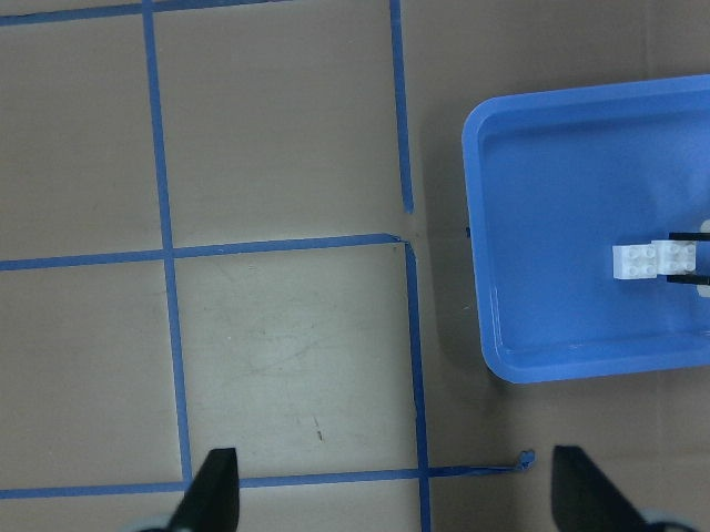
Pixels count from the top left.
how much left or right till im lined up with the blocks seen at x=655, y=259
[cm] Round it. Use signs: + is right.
27
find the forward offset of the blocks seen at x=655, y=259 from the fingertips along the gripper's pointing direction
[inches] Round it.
13
